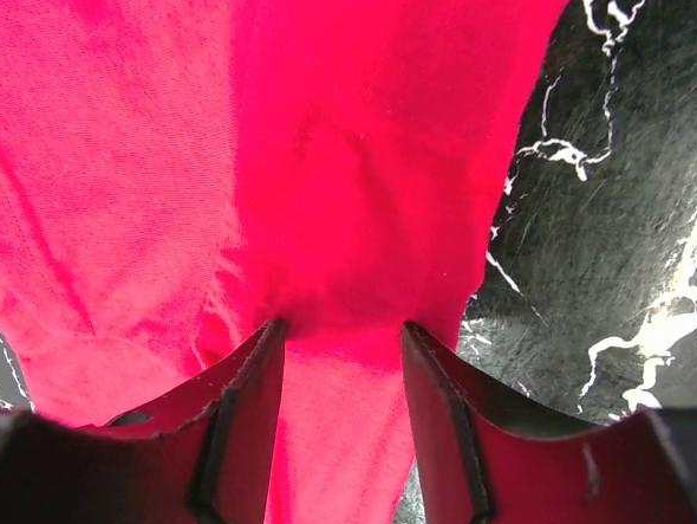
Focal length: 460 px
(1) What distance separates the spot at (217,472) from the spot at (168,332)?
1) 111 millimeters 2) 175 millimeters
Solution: 1) 111 millimeters
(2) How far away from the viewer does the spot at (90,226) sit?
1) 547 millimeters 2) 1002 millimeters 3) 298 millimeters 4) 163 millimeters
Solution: 4) 163 millimeters
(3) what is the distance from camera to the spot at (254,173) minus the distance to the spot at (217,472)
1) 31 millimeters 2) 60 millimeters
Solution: 2) 60 millimeters
